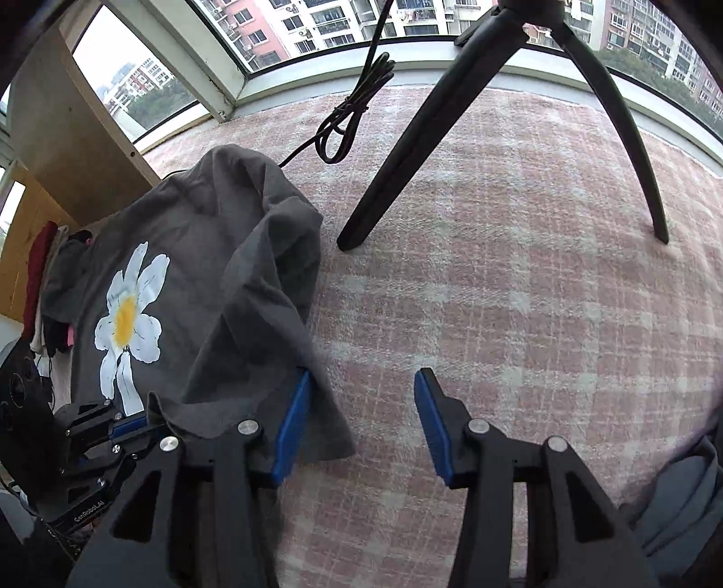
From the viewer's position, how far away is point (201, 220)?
208mm

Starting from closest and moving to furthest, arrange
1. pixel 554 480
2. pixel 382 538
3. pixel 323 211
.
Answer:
pixel 554 480, pixel 382 538, pixel 323 211

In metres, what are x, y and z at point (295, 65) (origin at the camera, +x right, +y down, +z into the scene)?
(-0.082, -0.288, 0.242)

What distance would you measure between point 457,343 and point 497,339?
0.023 meters

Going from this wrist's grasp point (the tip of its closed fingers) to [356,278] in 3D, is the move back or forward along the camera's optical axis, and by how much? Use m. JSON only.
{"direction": "forward", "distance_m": 0.041}

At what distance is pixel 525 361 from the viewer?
0.129m

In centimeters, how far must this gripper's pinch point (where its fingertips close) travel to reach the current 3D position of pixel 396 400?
3.0

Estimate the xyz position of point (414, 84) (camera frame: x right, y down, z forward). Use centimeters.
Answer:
(5.0, -20.7, 20.4)

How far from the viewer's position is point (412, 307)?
6.12 inches

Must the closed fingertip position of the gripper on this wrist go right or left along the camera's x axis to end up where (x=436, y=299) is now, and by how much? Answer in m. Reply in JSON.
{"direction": "right", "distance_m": 0.041}

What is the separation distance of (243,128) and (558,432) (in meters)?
0.403

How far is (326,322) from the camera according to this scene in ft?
0.552

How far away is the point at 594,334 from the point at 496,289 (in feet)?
0.226

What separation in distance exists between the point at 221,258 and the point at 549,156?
26.1cm

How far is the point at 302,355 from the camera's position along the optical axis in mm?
127

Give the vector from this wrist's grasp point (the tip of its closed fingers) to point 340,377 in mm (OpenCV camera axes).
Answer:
(-14, 8, 28)

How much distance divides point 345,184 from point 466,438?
7.07 inches

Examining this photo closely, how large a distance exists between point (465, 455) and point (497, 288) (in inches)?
4.02

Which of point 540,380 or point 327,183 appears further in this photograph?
point 327,183

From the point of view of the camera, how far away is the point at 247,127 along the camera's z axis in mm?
261

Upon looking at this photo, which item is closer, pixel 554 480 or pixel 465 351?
pixel 554 480

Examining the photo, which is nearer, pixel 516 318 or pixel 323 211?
pixel 516 318

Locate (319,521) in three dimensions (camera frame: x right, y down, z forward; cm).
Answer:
(-2.7, 14.2, 13.5)

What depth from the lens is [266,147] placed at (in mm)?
236

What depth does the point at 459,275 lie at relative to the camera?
0.499 feet

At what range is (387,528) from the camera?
0.408ft

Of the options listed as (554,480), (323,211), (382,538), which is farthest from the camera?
(323,211)
